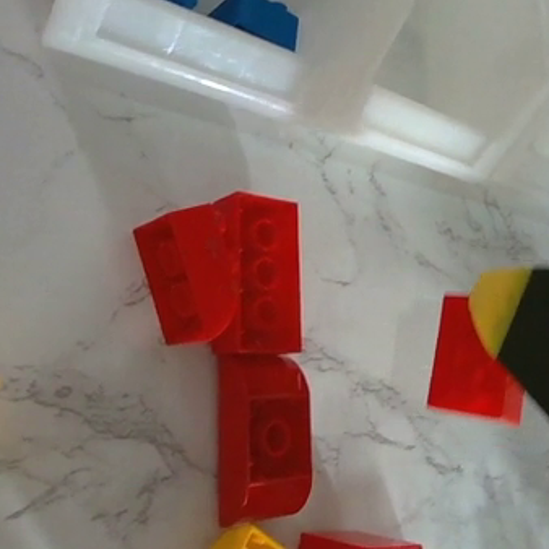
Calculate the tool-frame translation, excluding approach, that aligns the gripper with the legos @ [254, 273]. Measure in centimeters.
Left by 1.5 centimeters; down by 7.6 centimeters.
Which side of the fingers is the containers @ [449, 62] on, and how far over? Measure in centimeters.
Right by 9.3 centimeters.
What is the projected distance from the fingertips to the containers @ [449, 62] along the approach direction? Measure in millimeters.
306 millimeters.
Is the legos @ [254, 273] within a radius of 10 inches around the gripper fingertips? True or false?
True.
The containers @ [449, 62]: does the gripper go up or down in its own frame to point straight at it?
Down.
